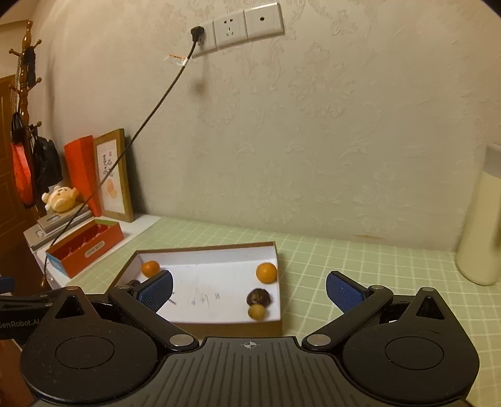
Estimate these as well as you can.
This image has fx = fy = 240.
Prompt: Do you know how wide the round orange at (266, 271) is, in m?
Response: About 0.039 m

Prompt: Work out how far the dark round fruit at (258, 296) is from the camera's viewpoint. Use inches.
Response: About 14.7 in

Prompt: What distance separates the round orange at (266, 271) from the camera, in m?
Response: About 0.419 m

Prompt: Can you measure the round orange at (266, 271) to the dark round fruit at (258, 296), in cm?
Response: About 5.8 cm

